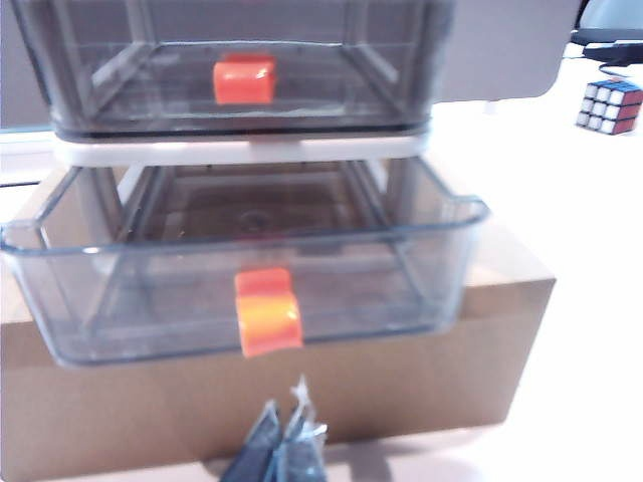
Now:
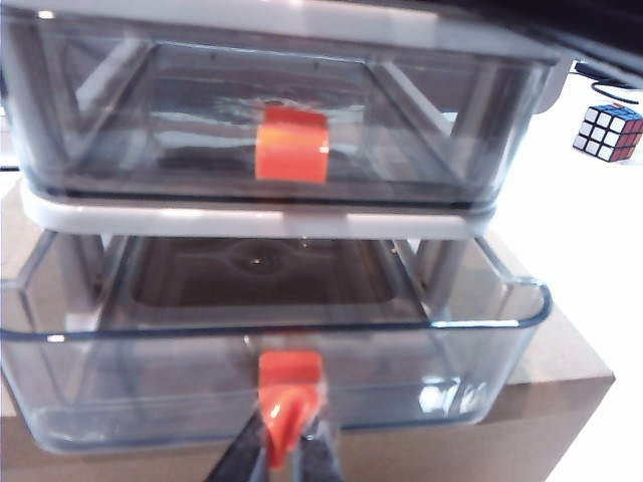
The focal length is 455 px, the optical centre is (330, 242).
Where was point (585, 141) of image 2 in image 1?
[587, 117]
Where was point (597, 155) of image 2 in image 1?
[599, 129]
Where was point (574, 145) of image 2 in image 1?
[576, 122]
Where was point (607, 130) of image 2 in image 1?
[607, 103]
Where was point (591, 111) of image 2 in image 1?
[590, 88]
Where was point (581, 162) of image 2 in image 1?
[579, 135]
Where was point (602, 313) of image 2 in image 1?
[597, 265]
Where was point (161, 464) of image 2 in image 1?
[176, 372]
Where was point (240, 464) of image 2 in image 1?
on the gripper
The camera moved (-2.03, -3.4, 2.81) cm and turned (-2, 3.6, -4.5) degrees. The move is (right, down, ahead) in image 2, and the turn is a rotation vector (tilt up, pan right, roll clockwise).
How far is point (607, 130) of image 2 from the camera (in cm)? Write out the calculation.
Same point in image 1: (607, 103)
Lens distortion: small
With the camera's turn undone = (607, 103) rotated by (2, -3.6, 4.5) degrees = (582, 111)
Disparity in x = 582 − 607 = -25 px
Pixels from centre = 582 − 330 = 252 px
Depth = (focal length × move right − pixels from centre × move ahead) ÷ disparity = (455 × (-2.03) − 252 × 2.81) ÷ (-25) = (-923.65 − 708.12) ÷ (-25) = -1631.77 ÷ (-25) = 65.3 cm
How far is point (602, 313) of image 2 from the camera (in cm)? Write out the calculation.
Same point in image 1: (597, 265)
Lens distortion: small
With the camera's turn undone = (597, 265) rotated by (2, -3.6, 4.5) degrees = (558, 268)
Disparity in y = 268 − 313 = -45 px
Pixels from centre = 268 − 242 = 26 px
Depth = (focal length × move down − pixels from centre × move ahead) ÷ disparity = (455 × (-3.4) − 26 × 2.81) ÷ (-45) = (-1547 − 73.06) ÷ (-45) = -1620.06 ÷ (-45) = 36.0 cm
